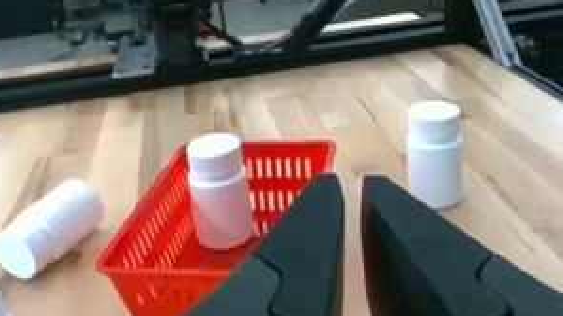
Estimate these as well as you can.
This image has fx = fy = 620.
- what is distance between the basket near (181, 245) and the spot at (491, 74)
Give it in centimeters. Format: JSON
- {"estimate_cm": 42.9}
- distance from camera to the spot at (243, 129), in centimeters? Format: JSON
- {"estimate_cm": 61.3}
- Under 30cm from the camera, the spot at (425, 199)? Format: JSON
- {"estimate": false}
